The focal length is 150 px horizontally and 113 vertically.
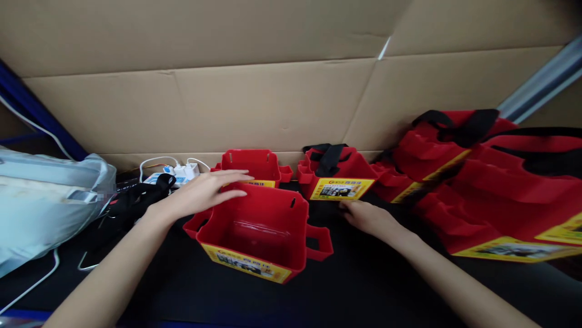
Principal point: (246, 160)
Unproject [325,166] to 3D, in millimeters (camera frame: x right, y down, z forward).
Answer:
(211, 21, 388)

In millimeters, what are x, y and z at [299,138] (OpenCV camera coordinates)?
(145, -82, 403)

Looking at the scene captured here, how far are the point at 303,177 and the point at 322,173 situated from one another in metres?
0.056

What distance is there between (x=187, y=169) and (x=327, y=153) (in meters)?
0.408

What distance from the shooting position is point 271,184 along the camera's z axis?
34.5 centimetres

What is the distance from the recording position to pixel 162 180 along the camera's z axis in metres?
0.434

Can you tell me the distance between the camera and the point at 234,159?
1.368 ft

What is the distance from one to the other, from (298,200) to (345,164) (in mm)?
290

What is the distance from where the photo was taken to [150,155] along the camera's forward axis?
470 millimetres

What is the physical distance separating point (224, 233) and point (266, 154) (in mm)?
271

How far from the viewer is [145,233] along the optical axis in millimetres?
180

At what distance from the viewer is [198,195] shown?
0.197 metres

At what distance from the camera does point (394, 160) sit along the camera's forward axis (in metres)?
0.374

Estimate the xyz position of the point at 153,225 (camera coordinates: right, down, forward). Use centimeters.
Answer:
(-11.5, 10.5, 18.0)

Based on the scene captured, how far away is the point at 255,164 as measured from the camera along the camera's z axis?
421 mm

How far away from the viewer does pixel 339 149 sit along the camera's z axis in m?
0.386

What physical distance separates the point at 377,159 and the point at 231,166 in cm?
41.8
